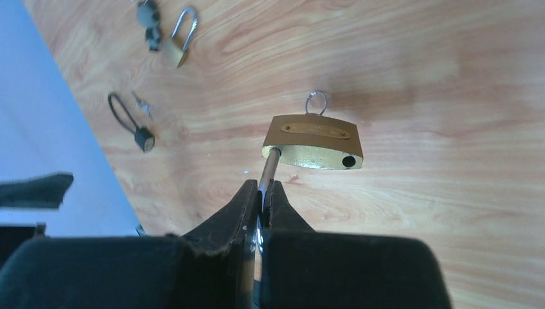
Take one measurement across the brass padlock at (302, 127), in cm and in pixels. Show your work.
Actual span ≈ 5.5 cm
Edge pixels: (271, 123), (359, 136)
Span in pixels = √((359 − 271)² + (136 − 123)²) = 89 px
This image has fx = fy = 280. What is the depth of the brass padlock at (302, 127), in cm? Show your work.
Depth = focal length × actual span ÷ span in pixels = 280 × 5.5 ÷ 89 = 17.3 cm
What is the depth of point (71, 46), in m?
0.536
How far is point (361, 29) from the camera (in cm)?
19.9
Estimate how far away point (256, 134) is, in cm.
31.6
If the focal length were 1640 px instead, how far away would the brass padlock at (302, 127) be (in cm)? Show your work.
Depth = focal length × actual span ÷ span in pixels = 1640 × 5.5 ÷ 89 = 101.3 cm
